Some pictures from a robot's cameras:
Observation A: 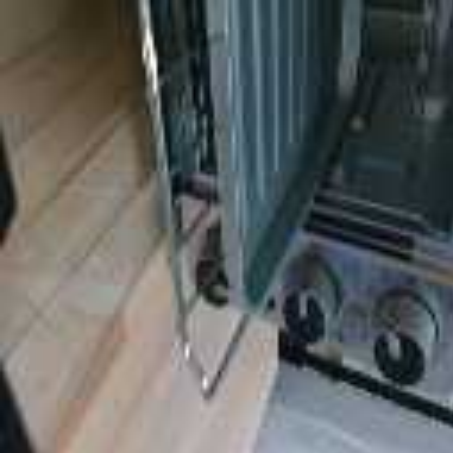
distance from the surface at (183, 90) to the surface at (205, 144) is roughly 1.3 inches
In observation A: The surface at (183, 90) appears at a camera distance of 11.3 inches.
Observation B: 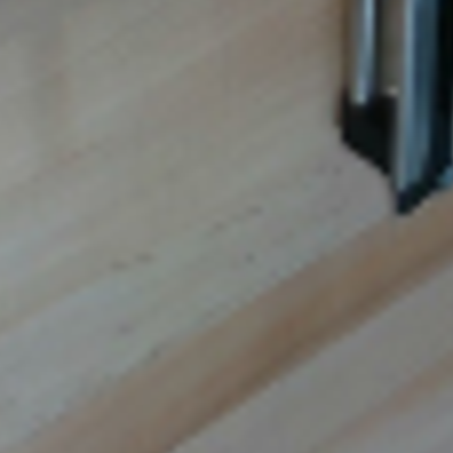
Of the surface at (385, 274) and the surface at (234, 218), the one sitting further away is the surface at (385, 274).
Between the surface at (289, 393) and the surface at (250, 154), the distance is 3.5 inches.
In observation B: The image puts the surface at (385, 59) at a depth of 14.3 inches.
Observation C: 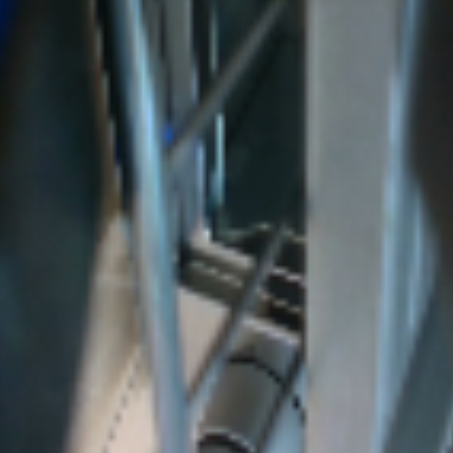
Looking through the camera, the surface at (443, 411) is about 7.5 inches away.
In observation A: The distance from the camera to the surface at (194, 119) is 11.8 inches.
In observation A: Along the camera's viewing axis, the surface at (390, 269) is 10.1 inches out.
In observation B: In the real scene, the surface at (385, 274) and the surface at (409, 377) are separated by 2.0 inches, point to point.
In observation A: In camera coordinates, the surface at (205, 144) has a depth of 12.1 inches.
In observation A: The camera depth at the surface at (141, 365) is 13.0 inches.
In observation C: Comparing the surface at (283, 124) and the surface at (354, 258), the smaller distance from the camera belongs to the surface at (354, 258).
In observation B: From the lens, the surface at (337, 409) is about 17.1 inches away.
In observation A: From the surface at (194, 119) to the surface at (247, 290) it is 5.0 inches.
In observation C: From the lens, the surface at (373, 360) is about 4.3 inches away.
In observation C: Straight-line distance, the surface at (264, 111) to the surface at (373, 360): 6.3 inches.
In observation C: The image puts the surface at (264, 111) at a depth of 10.4 inches.
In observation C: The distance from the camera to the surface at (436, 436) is 7.4 inches.
